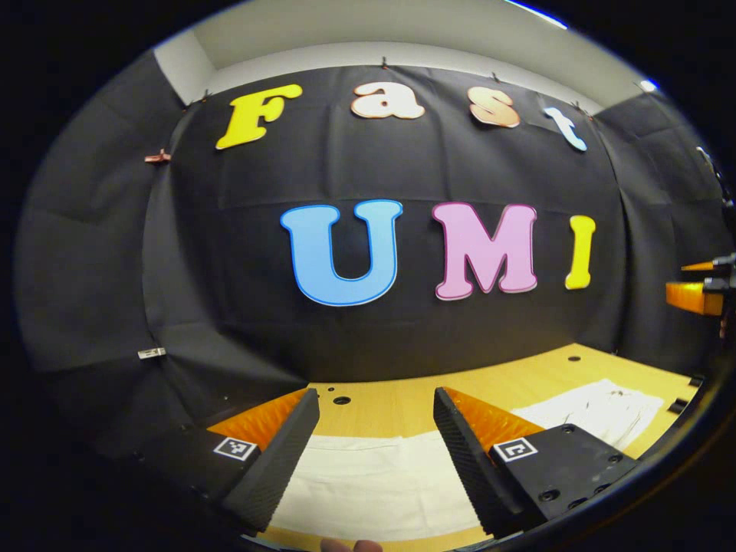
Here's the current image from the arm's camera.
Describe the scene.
A fisheye view shows a two-jaw gripper with orange and black fingers over a wooden table with white cloth on it. Behind the table, large colourful letters are fixed to a black fabric backdrop. Part of another orange and black device is visible at the right edge.
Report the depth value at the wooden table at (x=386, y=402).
0.645 m
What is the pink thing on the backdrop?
A large letter M
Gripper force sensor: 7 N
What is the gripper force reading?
The gripper force sensor reads 7 N.
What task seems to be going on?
Possibly handling white cloth on a table
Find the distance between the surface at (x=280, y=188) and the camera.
0.644 m
